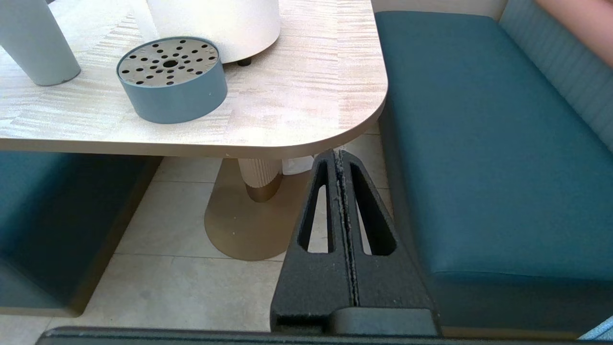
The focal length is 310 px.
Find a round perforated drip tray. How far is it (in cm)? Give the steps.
Location: (171, 60)
Edges: (118, 70), (218, 54)
Apparent size = √((218 − 118)² + (70 − 54)²) = 101 px
Physical size ≈ 11.6 cm
Depth = focal length × physical size ÷ apparent size = 310 × 11.6 ÷ 101 = 35.6 cm
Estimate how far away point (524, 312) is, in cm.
67.7
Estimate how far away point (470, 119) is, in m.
0.81
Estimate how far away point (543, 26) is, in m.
1.04
